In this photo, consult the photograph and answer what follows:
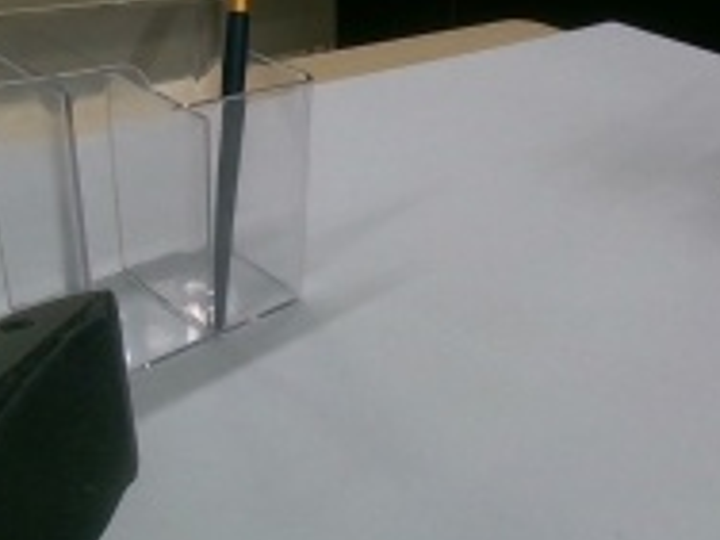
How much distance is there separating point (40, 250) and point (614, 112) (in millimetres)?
400

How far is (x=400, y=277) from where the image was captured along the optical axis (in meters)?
0.338

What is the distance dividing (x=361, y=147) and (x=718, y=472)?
0.265m

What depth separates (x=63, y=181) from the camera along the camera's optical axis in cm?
22.7

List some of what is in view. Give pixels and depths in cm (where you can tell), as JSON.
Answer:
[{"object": "clear organizer", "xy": [24, 166]}, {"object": "yellow handle", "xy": [231, 132], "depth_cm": 25.9}]

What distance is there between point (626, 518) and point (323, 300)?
140mm

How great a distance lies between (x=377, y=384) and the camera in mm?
278

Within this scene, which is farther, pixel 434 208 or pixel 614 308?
pixel 434 208

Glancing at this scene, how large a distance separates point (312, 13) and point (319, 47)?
9.5 cm

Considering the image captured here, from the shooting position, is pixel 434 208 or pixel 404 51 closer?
pixel 434 208

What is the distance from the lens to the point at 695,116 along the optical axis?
534 millimetres

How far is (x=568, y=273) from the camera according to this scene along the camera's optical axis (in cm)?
34.8

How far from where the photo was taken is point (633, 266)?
14.08 inches

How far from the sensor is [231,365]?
28.4cm

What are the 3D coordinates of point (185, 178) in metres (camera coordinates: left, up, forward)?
(0.051, 0.028, 0.256)

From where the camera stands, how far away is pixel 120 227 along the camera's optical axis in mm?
246

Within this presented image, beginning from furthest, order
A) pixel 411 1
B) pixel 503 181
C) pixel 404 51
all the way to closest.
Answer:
1. pixel 411 1
2. pixel 404 51
3. pixel 503 181

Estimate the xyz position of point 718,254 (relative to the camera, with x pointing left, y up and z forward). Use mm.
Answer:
(-168, 7, 372)
